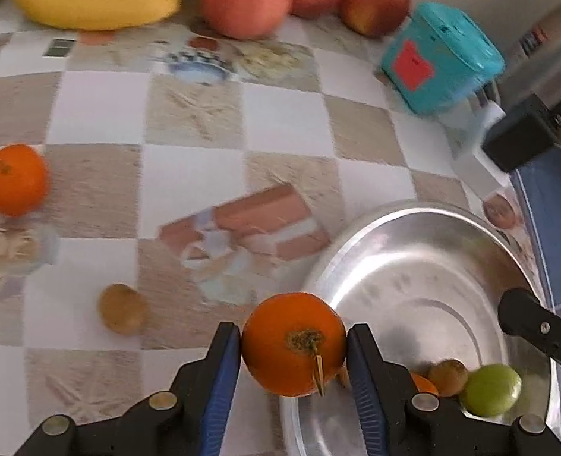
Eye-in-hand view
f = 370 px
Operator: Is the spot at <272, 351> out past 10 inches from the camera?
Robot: no
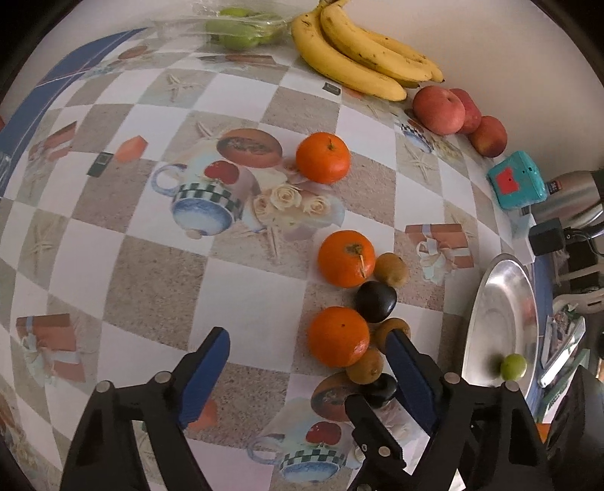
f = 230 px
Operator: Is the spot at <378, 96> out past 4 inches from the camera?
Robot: yes
